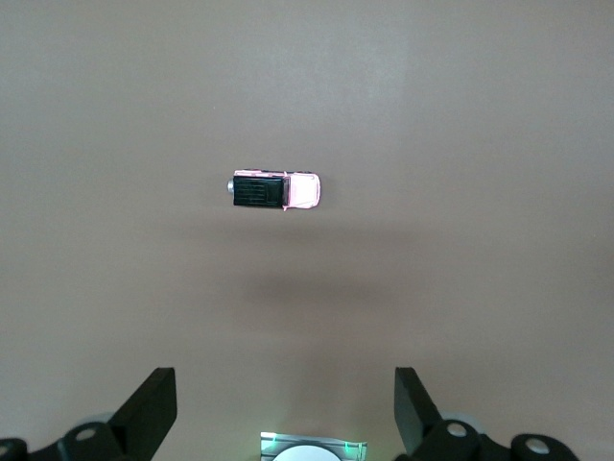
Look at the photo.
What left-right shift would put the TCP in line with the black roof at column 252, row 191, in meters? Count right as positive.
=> -0.070
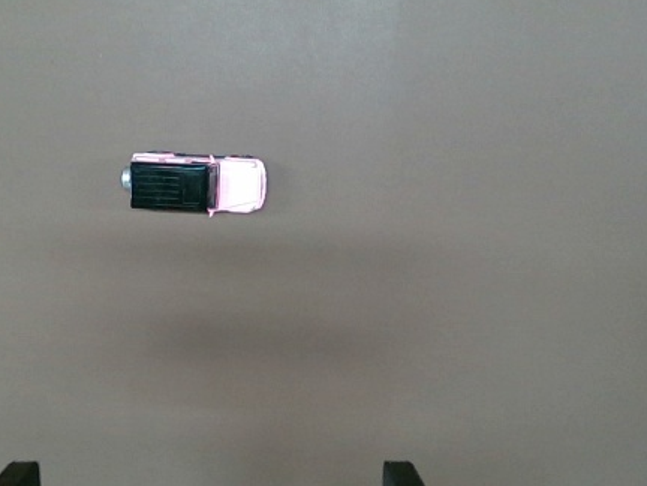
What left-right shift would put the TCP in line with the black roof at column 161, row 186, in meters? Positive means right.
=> -0.070
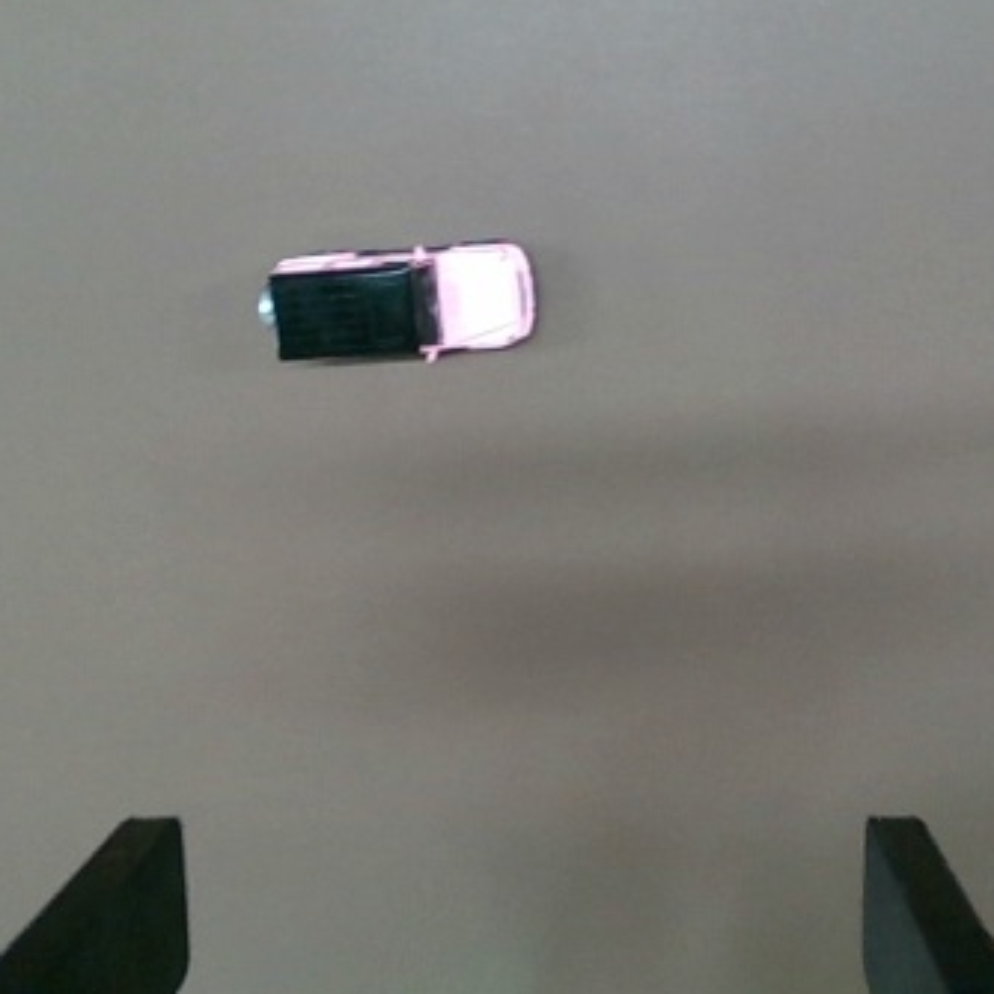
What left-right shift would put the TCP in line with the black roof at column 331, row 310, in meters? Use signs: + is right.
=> -0.119
